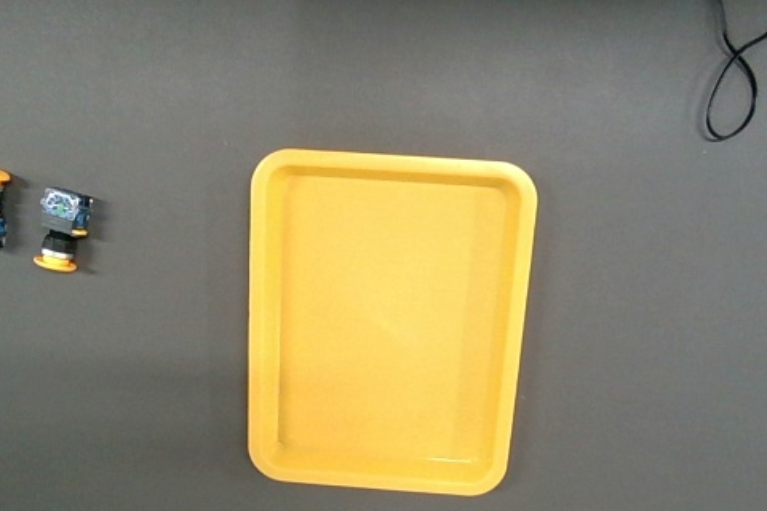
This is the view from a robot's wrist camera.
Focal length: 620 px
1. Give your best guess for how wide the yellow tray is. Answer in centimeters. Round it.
27
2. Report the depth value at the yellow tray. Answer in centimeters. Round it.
63
